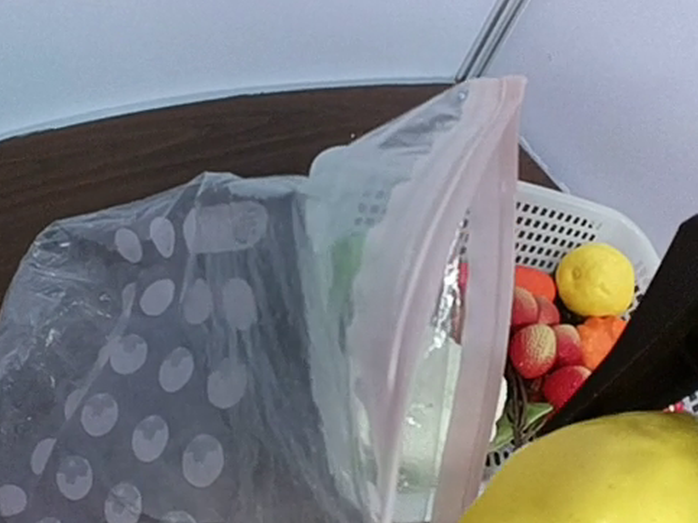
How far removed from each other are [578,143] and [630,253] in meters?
0.277

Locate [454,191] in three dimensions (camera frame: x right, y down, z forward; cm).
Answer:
(2.4, -1.6, 11.0)

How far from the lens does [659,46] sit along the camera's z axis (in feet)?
1.646

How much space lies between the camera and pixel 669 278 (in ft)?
0.353

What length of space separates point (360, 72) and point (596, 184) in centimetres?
37.4

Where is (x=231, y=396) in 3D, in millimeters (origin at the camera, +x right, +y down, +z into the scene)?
(-74, 84, 292)

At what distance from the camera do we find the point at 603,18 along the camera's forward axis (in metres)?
0.554

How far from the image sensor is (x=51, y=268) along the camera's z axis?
1.024 feet

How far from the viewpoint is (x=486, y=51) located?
0.715 meters

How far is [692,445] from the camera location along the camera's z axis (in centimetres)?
8.0

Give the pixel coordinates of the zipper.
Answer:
(484, 301)

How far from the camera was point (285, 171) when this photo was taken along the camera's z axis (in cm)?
48.1

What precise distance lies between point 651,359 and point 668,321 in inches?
0.44

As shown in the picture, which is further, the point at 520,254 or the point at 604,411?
the point at 520,254

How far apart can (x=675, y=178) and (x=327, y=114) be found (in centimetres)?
45.7

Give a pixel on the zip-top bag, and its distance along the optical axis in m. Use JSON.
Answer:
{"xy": [146, 416], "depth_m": 0.279}

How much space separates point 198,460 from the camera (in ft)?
0.887

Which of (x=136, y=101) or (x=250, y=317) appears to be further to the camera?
(x=136, y=101)

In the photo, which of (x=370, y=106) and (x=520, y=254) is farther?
(x=370, y=106)
